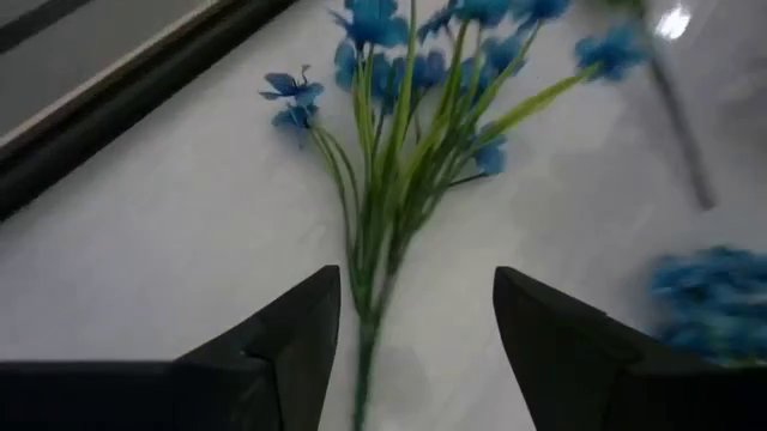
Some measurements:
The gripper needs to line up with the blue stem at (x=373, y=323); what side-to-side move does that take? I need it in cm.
left by 1.7

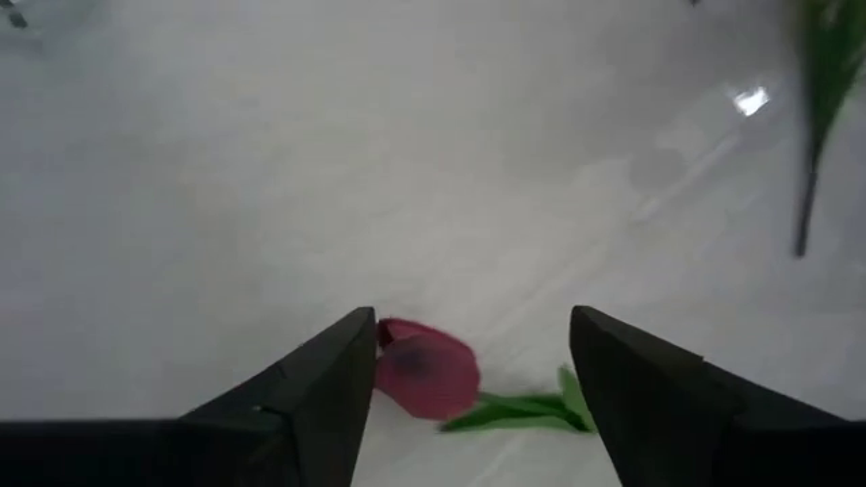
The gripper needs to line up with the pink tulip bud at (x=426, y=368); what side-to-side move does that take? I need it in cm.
left by 1.4

